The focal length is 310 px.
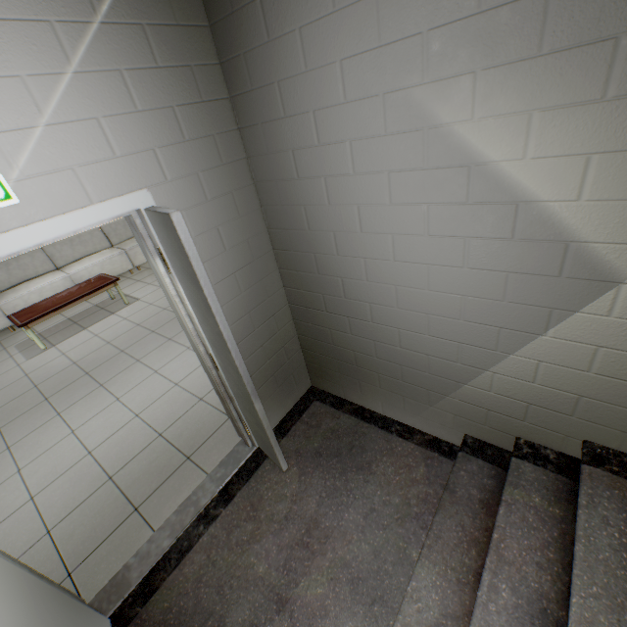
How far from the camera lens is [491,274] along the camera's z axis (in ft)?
5.14

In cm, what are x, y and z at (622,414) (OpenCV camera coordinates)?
(153, 50, 155)

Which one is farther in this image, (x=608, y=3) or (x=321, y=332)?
(x=321, y=332)

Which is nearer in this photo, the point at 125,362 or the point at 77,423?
the point at 77,423

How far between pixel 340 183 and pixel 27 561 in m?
3.48

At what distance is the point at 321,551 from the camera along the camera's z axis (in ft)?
6.59

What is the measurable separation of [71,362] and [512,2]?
19.0 ft

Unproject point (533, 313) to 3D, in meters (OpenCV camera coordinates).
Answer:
(1.08, 0.00, 1.54)

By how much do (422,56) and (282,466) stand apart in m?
2.63

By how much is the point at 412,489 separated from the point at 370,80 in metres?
2.46

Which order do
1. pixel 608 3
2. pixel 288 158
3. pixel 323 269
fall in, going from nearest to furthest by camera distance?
1. pixel 608 3
2. pixel 288 158
3. pixel 323 269

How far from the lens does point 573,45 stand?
1.02m

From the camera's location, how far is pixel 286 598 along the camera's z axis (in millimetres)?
1847

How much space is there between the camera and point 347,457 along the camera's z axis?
2.51 meters

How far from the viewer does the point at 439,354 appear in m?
2.03

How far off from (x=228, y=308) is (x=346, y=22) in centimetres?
167

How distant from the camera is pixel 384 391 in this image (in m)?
2.58

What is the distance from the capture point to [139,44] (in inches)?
59.2

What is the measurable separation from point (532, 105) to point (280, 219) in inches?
59.0

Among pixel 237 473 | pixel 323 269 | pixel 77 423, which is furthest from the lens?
pixel 77 423

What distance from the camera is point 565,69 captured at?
106 centimetres

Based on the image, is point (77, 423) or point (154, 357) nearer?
point (77, 423)

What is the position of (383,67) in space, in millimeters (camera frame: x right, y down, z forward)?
(304, -1070, 1361)
